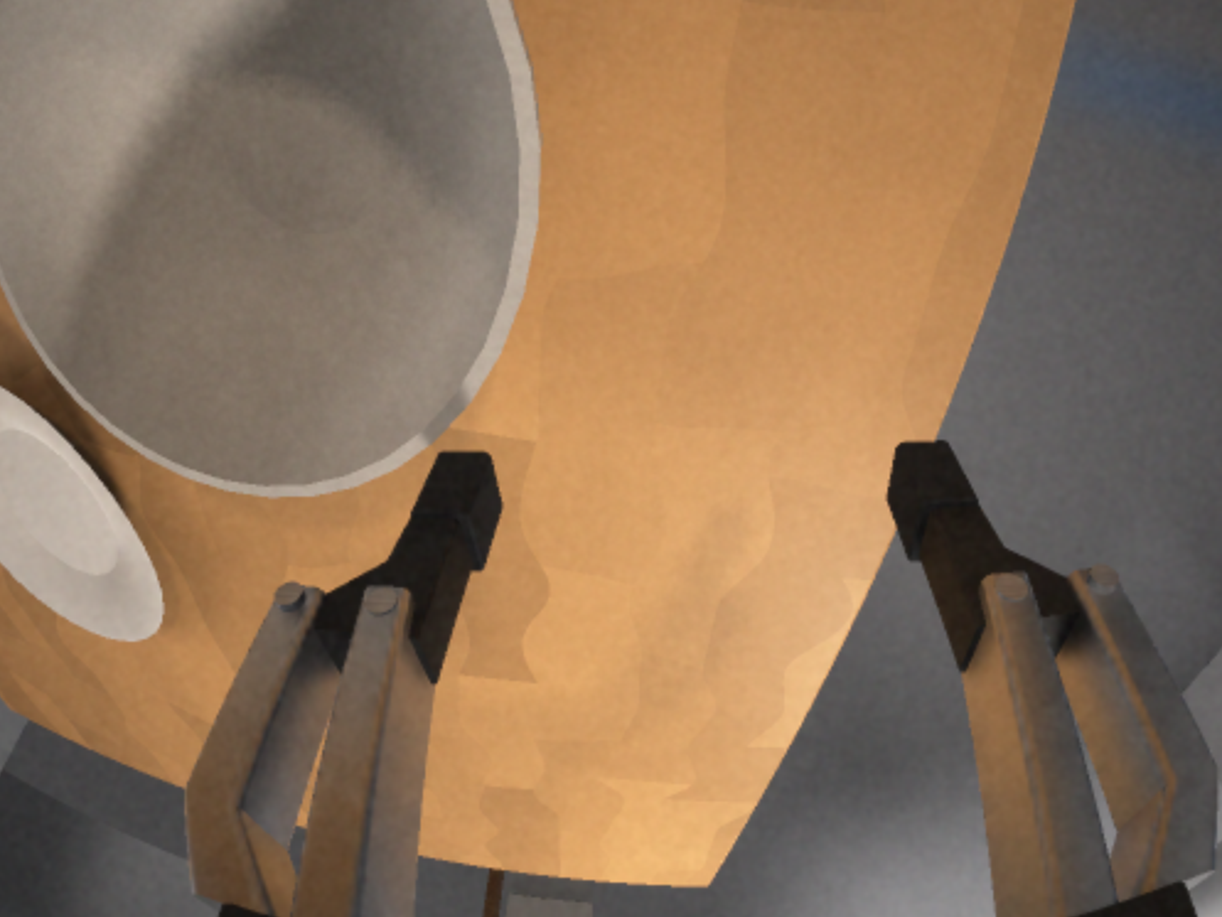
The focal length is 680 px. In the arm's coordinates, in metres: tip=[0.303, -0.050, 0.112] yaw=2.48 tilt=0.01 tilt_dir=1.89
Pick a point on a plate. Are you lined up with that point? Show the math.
Plate: at (45, 512)
Where the gripper would land: (689, 325)
Error right in the image ≈ -0.278 m
Error up in the image ≈ -0.064 m
Image right, in the arm's axes = (cos(yaw), sin(yaw)) = (cos(2.48), sin(2.48)) = (-0.789, 0.614)
Image up, in the arm's axes = (-sin(yaw), cos(yaw)) = (-0.614, -0.789)
Move = error right · image right + error up · image up = -0.278 · (-0.789, 0.614) + (-0.064) · (-0.614, -0.789) = (0.259, -0.120) m
Target = tip + move = (0.303, -0.050) + (0.259, -0.120) = (0.562, -0.170) m
Distance to move = √(0.259² + (-0.120)²) = 0.285 m
Lined up (within 0.02 m)? 0.285 ≥ 0.02, so no
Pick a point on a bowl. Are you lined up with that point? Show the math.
Bowl: at (259, 153)
Where the gripper would land: (689, 325)
Error right in the image ≈ -0.102 m
Error up in the image ≈ 0.055 m
Image right, in the arm's axes = (cos(yaw), sin(yaw)) = (cos(2.48), sin(2.48)) = (-0.789, 0.614)
Image up, in the arm's axes = (-sin(yaw), cos(yaw)) = (-0.614, -0.789)
Move = error right · image right + error up · image up = -0.102 · (-0.789, 0.614) + 0.055 · (-0.614, -0.789) = (0.047, -0.106) m
Target = tip + move = (0.303, -0.050) + (0.047, -0.106) = (0.350, -0.156) m
Distance to move = √(0.047² + (-0.106)²) = 0.116 m
Lined up (within 0.02 m)? 0.116 ≥ 0.02, so no
